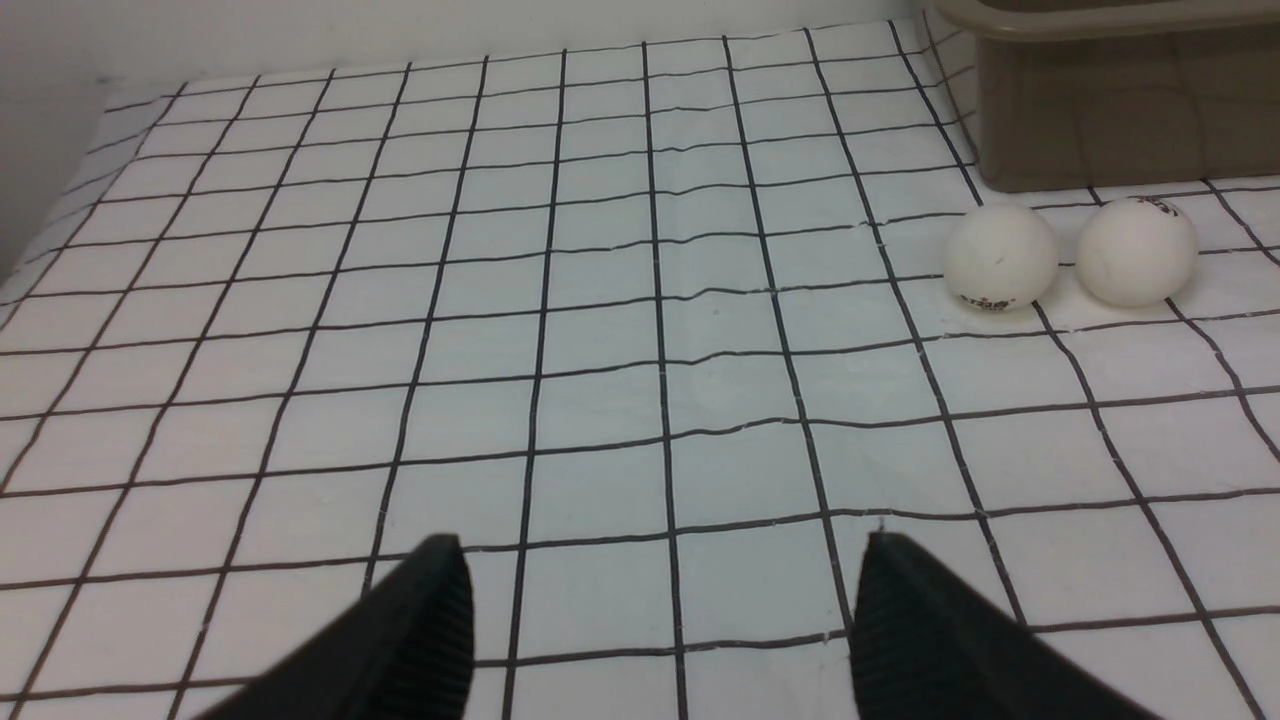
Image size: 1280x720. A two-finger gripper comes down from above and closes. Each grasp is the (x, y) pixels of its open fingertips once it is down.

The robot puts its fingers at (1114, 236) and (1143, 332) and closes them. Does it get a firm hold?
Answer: Yes

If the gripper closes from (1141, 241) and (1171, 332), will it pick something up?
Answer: Yes

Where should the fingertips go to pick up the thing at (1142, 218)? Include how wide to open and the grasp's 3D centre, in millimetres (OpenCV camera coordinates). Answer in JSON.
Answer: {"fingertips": [[1058, 249], [1191, 316]], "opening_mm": 54, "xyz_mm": [177, -34, 337]}

